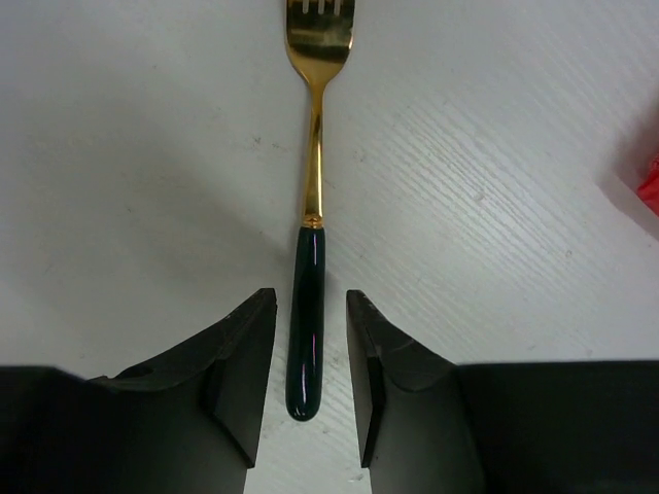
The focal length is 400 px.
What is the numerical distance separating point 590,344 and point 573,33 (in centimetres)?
13.2

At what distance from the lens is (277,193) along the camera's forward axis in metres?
0.155

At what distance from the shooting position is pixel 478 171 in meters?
0.160

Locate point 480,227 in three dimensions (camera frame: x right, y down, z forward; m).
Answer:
(0.061, -0.010, 0.165)

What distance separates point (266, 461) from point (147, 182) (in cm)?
13.2

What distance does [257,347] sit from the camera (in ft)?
0.367

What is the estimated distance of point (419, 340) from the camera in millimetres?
175

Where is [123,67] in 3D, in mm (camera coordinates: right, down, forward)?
(-74, -65, 140)

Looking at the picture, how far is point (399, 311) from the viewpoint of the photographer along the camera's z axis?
171 mm

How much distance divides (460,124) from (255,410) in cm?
12.5

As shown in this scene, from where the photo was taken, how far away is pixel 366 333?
0.321 ft

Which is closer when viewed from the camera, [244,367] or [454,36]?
[244,367]

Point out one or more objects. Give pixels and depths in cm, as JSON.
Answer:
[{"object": "fork", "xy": [314, 165], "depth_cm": 15.1}, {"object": "white dinner table", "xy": [134, 154], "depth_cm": 14.7}]

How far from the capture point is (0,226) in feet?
0.489

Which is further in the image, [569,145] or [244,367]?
[569,145]

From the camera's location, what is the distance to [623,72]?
0.156 meters

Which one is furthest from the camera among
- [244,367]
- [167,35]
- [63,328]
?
[63,328]

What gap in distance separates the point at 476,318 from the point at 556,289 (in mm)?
38
